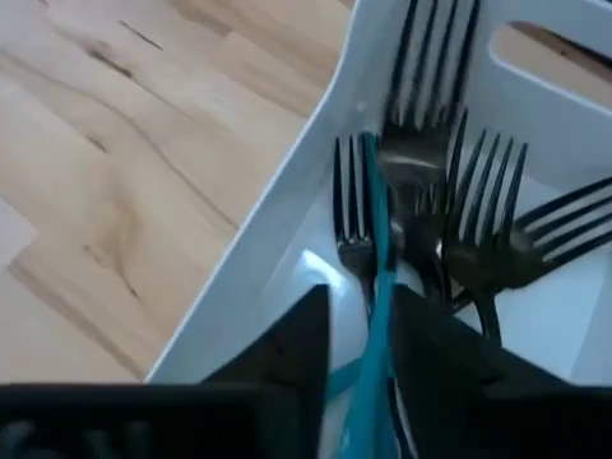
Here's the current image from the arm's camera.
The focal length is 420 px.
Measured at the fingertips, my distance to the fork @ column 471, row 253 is 7cm.
